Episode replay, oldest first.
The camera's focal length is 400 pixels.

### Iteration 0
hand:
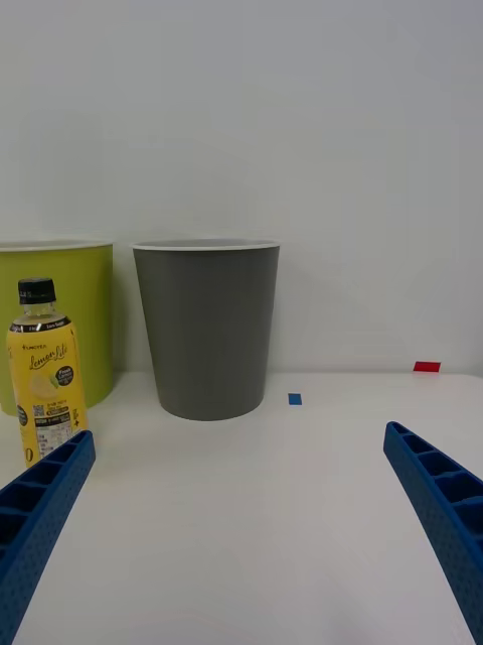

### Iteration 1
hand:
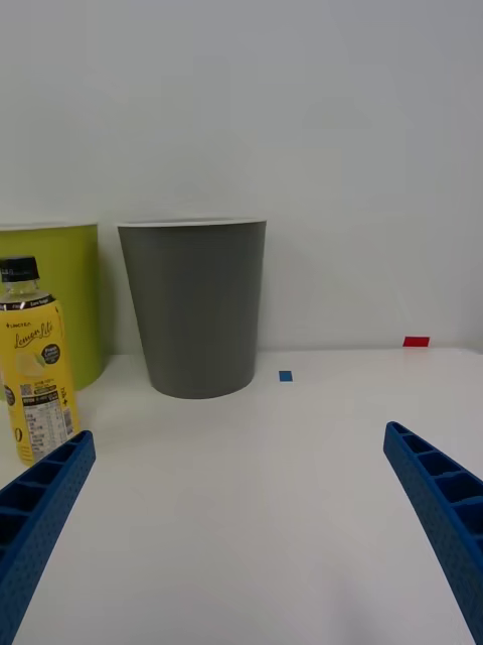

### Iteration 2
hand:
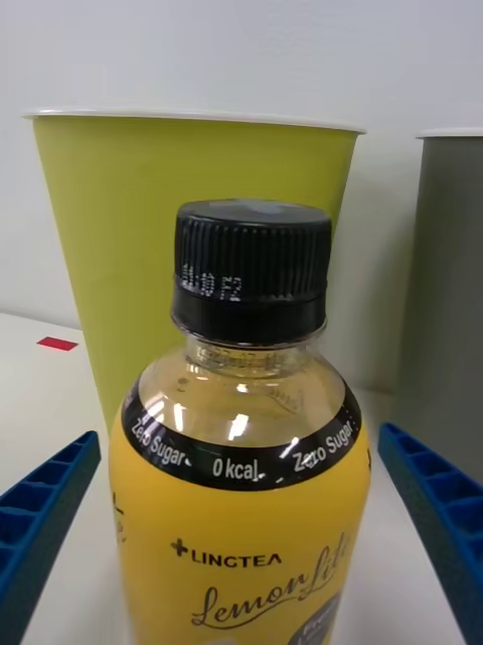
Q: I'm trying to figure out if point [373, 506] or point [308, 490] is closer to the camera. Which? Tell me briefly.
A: That's point [308, 490].
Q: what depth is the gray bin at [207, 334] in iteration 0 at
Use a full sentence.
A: The camera is 0.489 m from the gray bin at [207, 334] in iteration 0.
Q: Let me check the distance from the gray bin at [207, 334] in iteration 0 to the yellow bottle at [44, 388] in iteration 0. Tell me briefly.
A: Close to 0.193 m.
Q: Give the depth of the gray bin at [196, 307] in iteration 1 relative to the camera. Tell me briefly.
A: That's 0.484 m.
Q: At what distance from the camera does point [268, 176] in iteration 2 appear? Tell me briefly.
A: 0.175 m from the camera.
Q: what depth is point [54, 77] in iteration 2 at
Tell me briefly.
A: About 0.360 m.
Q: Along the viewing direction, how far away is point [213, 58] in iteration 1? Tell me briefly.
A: About 0.552 m from the camera.
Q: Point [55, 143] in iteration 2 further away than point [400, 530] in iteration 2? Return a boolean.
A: False
